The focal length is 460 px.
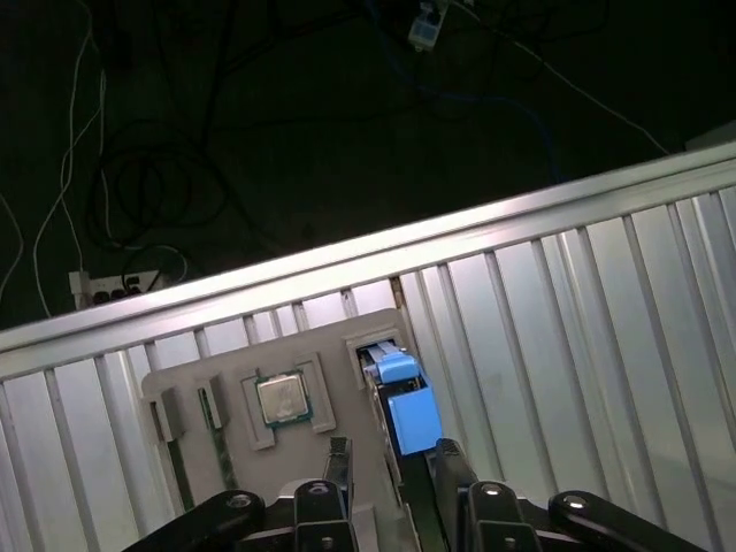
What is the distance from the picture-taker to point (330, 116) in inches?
47.46

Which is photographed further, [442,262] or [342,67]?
[342,67]

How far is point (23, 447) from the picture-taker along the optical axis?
34.7cm

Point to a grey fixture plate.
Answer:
(230, 381)

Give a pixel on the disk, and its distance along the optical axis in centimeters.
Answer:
(411, 421), 20.2 centimeters

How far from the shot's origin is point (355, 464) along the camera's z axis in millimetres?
351

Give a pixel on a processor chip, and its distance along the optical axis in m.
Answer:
[282, 399], 0.338 m

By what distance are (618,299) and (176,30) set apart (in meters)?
1.285

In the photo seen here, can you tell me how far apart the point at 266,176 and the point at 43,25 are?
713 mm

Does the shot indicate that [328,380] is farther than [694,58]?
No

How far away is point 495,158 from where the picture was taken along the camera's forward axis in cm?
122.7

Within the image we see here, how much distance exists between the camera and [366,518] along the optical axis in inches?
13.42

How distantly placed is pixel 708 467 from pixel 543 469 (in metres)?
0.139

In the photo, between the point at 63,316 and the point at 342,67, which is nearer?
the point at 63,316

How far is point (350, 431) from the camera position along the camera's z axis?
13.78 inches

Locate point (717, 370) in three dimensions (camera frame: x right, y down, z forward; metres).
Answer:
(0.290, 0.074, 0.373)

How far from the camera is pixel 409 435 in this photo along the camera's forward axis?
0.202m

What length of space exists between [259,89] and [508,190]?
0.719 m

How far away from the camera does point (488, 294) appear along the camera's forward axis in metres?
0.368

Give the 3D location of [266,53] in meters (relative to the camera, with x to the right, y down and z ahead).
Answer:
(-0.270, -0.607, 1.200)
